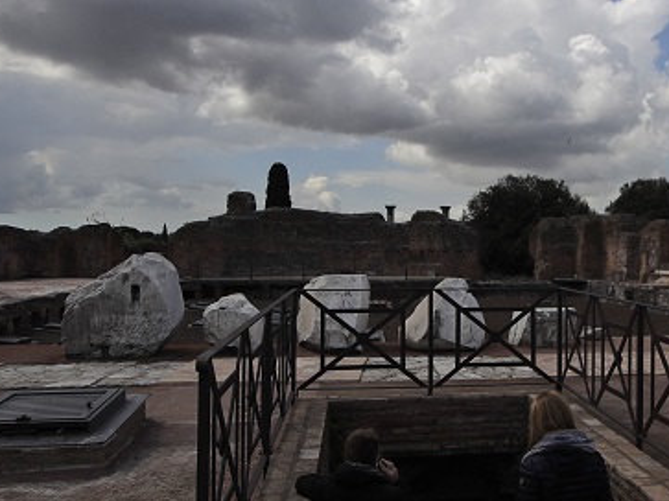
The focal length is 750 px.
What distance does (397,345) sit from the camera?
10563 mm

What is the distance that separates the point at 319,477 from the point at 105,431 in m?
1.98

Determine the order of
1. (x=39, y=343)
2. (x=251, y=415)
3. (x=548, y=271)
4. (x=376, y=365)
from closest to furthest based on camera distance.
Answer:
(x=251, y=415) → (x=376, y=365) → (x=39, y=343) → (x=548, y=271)

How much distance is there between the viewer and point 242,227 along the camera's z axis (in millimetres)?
27115

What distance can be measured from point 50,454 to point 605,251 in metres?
22.5

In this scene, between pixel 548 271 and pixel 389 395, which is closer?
pixel 389 395

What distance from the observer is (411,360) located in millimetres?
9055

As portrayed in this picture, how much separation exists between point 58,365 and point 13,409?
422 centimetres

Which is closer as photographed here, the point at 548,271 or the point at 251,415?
the point at 251,415

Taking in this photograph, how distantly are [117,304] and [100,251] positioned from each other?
1732 cm

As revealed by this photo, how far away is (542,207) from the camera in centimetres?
4166

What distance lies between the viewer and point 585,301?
6207 millimetres

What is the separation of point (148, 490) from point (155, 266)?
6225 mm

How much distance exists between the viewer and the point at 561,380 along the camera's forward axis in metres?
6.79

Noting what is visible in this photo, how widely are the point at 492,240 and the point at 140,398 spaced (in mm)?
35654

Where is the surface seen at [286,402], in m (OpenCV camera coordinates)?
(-0.35, 1.26, 6.30)

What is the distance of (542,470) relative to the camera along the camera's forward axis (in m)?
3.33

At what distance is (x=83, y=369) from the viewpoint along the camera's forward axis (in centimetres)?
921

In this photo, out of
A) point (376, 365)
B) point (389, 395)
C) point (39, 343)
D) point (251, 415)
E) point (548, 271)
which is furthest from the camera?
point (548, 271)

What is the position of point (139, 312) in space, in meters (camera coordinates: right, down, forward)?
(-2.39, 0.81, 10.12)

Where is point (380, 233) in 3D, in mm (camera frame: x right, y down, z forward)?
(1834, -595, 27272)

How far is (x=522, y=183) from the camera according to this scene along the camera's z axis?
43242mm
